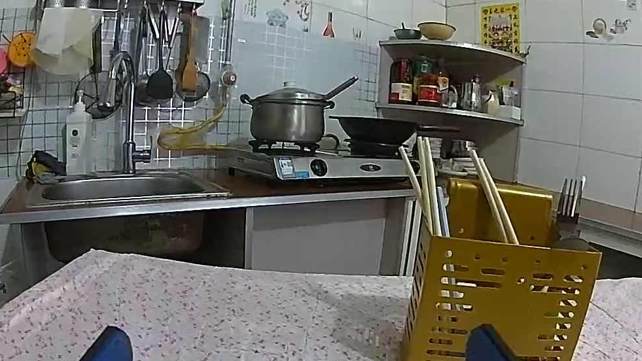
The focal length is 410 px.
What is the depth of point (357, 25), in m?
1.757
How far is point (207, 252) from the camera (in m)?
1.178
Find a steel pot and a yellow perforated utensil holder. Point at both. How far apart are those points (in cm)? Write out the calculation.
Steel pot: pixel (290, 114), depth ≈ 123.3 cm
Yellow perforated utensil holder: pixel (534, 292), depth ≈ 27.2 cm
Difference across the image ≈ 43.0 cm
Depth difference = 123.3 - 27.2 = 96.1 cm
Total distance = sqrt(difference across the image^2 + depth difference^2) = sqrt(43.0^2 + 96.1^2) = 105.3 cm
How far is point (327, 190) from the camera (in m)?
1.161
